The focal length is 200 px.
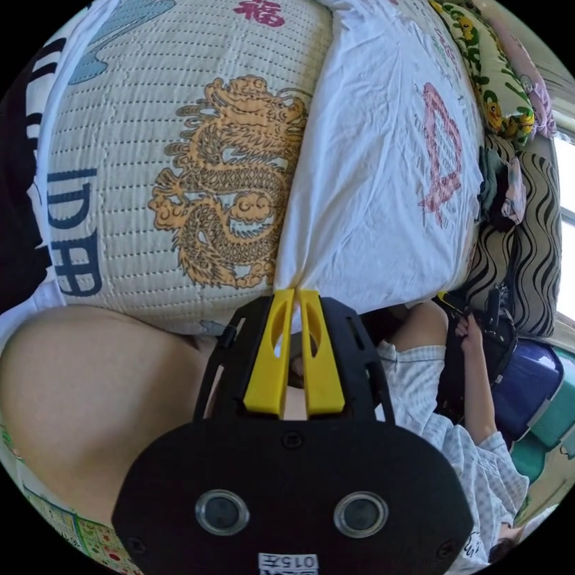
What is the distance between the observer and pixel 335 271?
0.221m

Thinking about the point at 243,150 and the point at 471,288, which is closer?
the point at 243,150

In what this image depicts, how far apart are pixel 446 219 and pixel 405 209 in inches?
9.04

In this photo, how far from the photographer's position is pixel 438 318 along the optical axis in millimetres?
489

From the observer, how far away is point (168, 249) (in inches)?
4.95

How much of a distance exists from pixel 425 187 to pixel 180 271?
38.4 cm

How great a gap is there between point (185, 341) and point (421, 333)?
569 millimetres

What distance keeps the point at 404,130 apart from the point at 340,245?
0.216 metres

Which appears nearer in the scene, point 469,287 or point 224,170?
point 224,170

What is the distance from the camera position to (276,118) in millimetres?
127

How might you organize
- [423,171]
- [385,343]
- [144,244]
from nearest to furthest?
[144,244] → [423,171] → [385,343]

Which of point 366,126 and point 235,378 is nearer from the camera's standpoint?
point 235,378

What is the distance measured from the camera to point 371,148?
0.181 metres

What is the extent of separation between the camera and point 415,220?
27.7cm

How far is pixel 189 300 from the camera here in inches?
5.95

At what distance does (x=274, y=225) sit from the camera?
0.538 feet

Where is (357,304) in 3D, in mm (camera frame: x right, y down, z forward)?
(104, 26, 280)

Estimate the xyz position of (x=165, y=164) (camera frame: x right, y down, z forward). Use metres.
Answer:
(-0.084, -0.082, 0.103)

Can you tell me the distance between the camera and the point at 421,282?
38.3 centimetres

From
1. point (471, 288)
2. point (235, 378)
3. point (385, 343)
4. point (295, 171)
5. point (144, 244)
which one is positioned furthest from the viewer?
point (471, 288)

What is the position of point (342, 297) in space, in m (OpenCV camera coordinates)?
(0.072, 0.014, 0.250)

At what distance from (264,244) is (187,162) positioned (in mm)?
91

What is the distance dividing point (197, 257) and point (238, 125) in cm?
10.7
